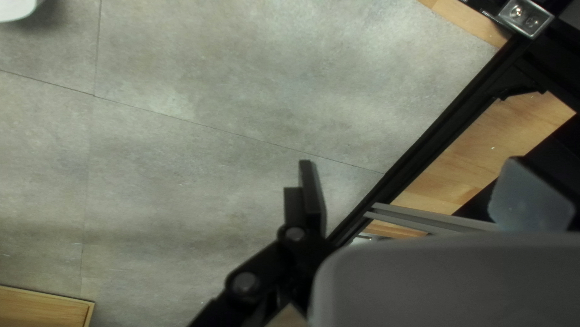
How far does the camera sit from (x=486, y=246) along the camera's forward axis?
3.13 inches

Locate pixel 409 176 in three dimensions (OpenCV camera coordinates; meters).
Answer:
(0.135, 0.012, 0.362)

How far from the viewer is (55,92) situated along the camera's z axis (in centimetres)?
26.1

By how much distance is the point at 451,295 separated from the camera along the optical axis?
0.068 meters

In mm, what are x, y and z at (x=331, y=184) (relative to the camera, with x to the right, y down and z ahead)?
(51, 21, 382)

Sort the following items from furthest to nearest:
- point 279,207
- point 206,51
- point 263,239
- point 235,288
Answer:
point 263,239
point 279,207
point 206,51
point 235,288

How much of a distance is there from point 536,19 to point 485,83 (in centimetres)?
5.8

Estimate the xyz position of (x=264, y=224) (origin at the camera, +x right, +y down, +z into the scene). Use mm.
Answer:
(-30, 75, 422)

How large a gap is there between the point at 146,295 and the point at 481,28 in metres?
0.558

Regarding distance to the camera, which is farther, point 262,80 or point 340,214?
point 340,214

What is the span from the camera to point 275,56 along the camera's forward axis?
263mm

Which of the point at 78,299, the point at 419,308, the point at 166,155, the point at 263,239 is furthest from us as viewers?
the point at 78,299

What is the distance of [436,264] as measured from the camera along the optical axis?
76 mm

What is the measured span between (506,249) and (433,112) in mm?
272

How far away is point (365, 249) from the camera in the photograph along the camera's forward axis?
0.266ft

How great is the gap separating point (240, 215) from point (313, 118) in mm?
162

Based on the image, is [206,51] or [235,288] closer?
[235,288]

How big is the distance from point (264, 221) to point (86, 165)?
207mm

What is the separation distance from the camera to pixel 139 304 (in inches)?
21.17

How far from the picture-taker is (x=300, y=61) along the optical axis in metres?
0.268

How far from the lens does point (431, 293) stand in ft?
0.227

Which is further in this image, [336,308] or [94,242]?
[94,242]

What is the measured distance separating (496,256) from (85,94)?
297mm
